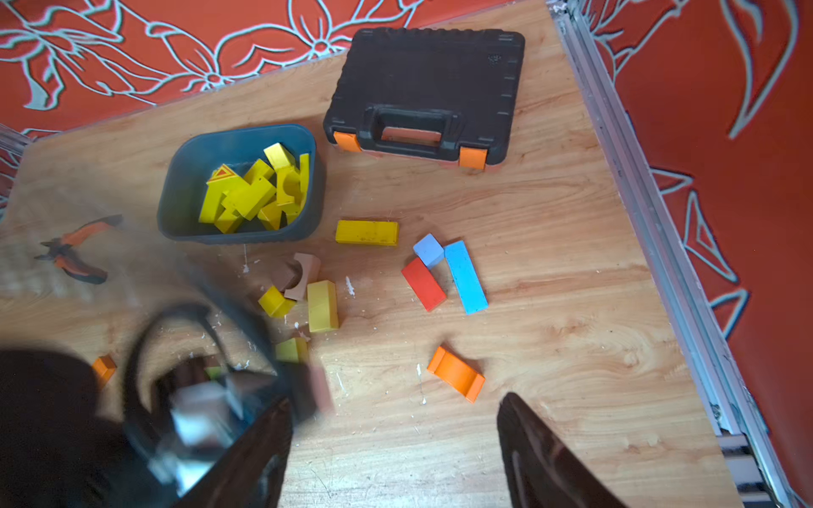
Prompt: With a tolerance of 4.2 centimetres, is the gripper pointed at the short yellow block at (354, 231)? Reply YES or NO.
Response: NO.

Prompt: find the forward offset of the short yellow block at (354, 231) from the fingertips along the gripper's axis
In cm, please. Round it. Tell me briefly.
Response: About 32 centimetres along the axis.

